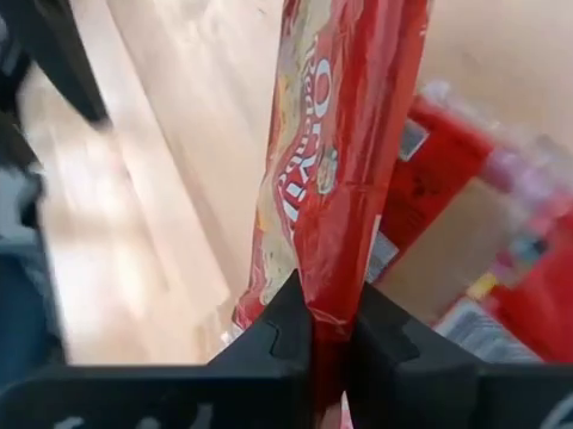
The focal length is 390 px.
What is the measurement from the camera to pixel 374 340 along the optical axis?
0.068 meters

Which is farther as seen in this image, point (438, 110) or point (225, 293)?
point (225, 293)

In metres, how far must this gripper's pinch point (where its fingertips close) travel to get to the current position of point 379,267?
0.050

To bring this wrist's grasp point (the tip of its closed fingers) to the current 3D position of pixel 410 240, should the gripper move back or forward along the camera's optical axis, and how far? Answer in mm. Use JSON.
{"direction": "forward", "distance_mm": 39}

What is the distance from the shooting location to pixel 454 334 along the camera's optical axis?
5.18 inches

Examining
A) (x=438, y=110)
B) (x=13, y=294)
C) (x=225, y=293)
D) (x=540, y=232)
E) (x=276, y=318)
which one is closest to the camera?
(x=276, y=318)

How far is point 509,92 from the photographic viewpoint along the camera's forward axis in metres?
0.139

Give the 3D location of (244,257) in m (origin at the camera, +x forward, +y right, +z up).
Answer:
(0.213, -0.023, -0.024)

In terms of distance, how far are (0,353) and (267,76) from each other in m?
1.438

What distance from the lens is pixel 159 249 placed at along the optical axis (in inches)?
10.43

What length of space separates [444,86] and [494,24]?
0.027 metres

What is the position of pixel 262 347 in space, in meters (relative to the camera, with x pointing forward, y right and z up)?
(0.063, -0.004, -0.022)

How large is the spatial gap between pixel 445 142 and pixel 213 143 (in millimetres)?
146

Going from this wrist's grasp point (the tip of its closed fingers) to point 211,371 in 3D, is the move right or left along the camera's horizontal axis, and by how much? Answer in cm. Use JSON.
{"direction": "left", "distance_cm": 1.8}

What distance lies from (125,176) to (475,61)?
256mm

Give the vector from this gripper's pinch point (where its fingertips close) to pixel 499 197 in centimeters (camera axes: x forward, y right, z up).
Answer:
(2.2, 6.2, 2.5)

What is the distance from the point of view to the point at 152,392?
0.114 ft

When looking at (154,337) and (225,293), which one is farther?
(154,337)

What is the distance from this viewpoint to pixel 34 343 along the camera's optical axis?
1.099 metres

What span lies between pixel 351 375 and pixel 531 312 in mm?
73

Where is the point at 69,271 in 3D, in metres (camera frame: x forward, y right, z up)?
(0.350, -0.196, -0.051)

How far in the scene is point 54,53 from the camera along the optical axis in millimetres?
131

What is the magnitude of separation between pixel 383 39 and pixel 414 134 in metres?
0.084

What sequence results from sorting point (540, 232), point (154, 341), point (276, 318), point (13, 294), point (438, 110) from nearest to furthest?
point (276, 318), point (540, 232), point (438, 110), point (154, 341), point (13, 294)

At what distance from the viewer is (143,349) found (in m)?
0.261

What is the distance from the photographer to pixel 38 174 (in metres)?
0.431

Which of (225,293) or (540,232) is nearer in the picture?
(540,232)
